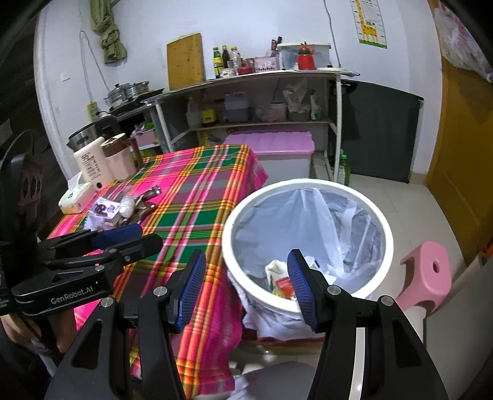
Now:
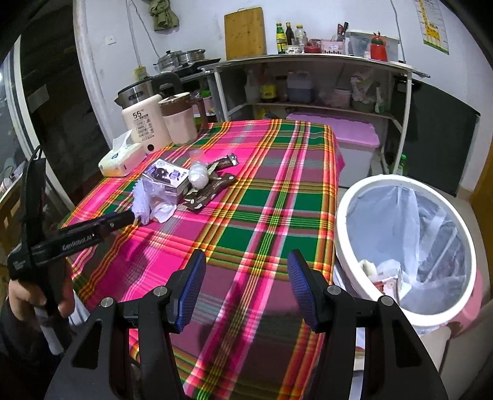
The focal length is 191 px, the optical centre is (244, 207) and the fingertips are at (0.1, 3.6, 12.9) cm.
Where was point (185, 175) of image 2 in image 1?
[118, 208]
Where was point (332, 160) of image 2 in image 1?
[238, 178]
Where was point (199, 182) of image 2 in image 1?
[126, 213]
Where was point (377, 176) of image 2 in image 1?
[277, 183]
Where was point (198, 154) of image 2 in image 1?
[132, 188]
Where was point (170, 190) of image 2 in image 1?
[108, 221]
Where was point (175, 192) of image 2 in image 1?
[112, 222]
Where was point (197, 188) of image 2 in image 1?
[126, 218]
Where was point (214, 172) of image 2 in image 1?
[141, 203]
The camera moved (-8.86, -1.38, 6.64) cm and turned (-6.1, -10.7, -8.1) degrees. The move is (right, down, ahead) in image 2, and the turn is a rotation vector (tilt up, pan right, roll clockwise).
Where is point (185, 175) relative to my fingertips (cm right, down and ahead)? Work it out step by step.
Match in image 1: (118, 208)
Lens distortion: too large to triangulate
Depth by eye ≈ 28.4 cm
Right of the camera ≈ -9.2 cm
Down from the camera ≈ -5.0 cm
From the fingertips = (right, down, depth) - fingertips = (-9.2, -5.0, 28.4) - (0.1, 3.6, 12.9) = (-9.3, -8.6, 15.5) cm
Between the fingers? no
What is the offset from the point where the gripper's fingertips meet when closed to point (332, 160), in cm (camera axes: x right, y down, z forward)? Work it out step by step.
Match in image 1: (238, 178)
Lens distortion: too large to triangulate
Depth by eye ≈ 31.1 cm
Right of the camera ≈ 15.8 cm
Down from the camera ≈ -8.4 cm
From the fingertips = (right, down, depth) - fingertips = (15.8, -8.4, 31.1) - (0.1, 3.6, 12.9) = (15.7, -12.0, 18.2) cm
Between the fingers? no
